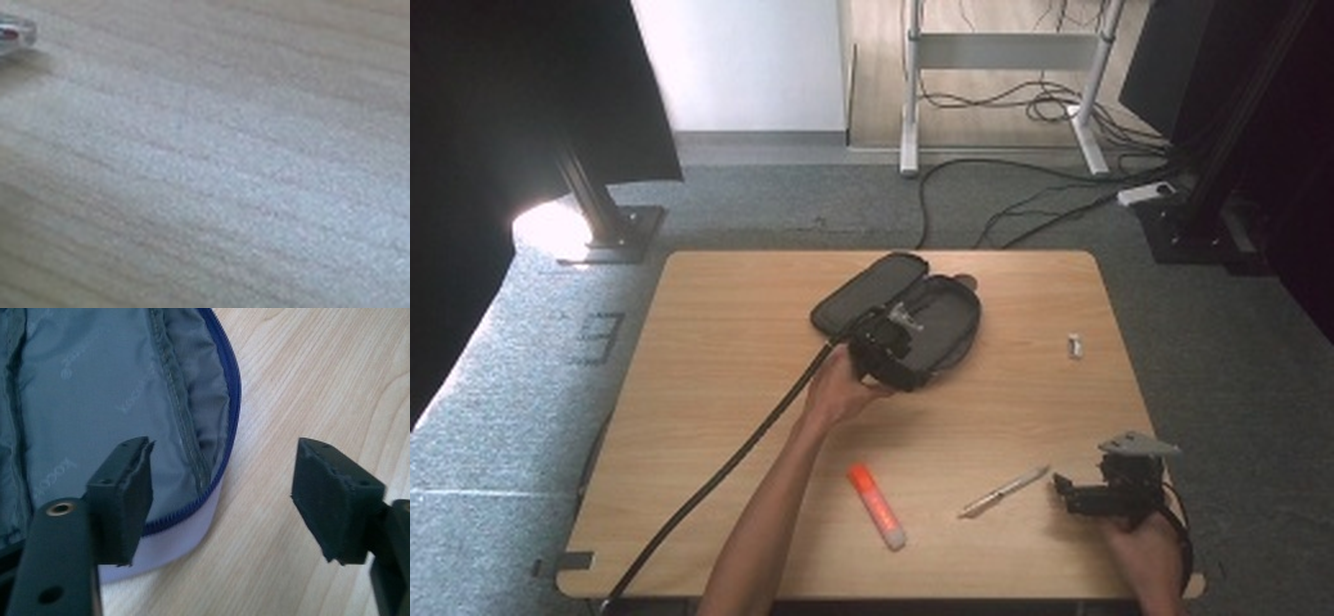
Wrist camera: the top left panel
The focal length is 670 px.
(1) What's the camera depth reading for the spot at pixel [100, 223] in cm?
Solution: 10.0
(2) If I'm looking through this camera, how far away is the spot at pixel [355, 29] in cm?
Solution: 10.9
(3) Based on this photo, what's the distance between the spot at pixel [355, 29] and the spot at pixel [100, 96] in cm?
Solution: 4.3
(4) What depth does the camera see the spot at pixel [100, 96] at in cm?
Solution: 10.6
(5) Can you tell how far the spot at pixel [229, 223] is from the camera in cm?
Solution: 9.9
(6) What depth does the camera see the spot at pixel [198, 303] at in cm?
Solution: 9.6
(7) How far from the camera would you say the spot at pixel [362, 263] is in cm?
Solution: 9.7
